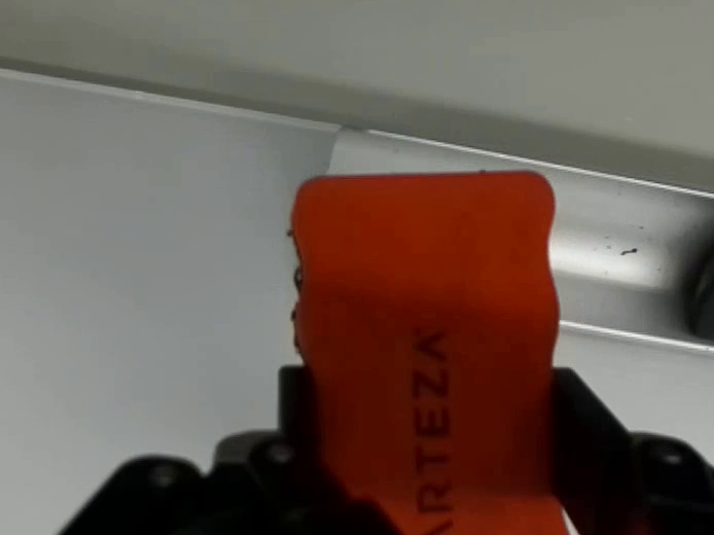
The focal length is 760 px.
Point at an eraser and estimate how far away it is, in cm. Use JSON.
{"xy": [429, 307], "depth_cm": 15.9}
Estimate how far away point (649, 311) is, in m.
0.310
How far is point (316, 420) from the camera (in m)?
0.150
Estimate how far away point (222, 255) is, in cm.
32.1
